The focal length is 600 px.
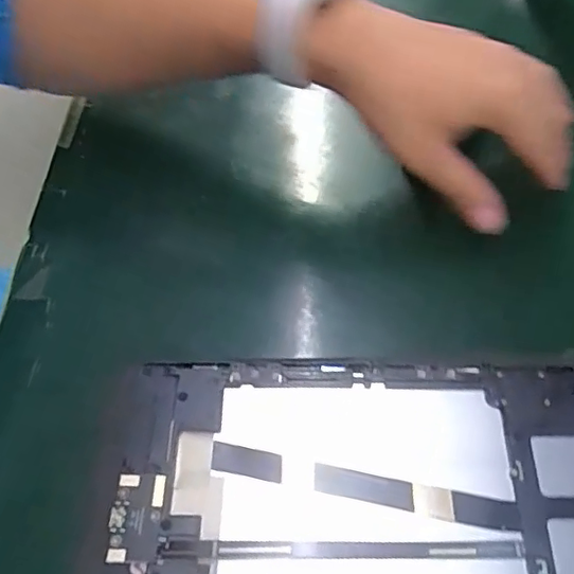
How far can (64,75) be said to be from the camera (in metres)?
0.386

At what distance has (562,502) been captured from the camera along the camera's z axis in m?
0.272

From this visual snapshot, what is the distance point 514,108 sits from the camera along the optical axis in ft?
1.043

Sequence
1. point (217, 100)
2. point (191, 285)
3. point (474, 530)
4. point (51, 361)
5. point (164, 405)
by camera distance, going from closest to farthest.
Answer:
1. point (474, 530)
2. point (164, 405)
3. point (51, 361)
4. point (191, 285)
5. point (217, 100)

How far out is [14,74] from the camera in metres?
0.388

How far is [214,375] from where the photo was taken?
306 millimetres

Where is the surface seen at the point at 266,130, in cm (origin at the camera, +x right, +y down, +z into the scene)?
(-1.4, -11.2, 42.7)

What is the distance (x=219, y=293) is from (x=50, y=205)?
0.409ft

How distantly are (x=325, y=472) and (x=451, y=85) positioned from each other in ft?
0.681

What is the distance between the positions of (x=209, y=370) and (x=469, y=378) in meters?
0.134

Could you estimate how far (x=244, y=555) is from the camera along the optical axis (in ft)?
0.853

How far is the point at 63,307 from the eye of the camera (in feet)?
1.177

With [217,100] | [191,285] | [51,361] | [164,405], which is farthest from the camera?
[217,100]

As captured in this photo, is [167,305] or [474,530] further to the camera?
[167,305]

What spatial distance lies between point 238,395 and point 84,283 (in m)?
0.133

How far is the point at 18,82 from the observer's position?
39.2cm

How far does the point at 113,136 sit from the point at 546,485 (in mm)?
355

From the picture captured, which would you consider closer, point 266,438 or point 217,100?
point 266,438

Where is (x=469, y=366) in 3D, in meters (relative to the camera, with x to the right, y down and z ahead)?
(0.095, 0.042, 0.306)

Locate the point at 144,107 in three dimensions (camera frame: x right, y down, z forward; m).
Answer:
(-0.101, -0.128, 0.428)

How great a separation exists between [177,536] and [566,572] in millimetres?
171

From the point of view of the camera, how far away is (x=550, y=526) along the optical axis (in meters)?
0.266

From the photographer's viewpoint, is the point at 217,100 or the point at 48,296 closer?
the point at 48,296
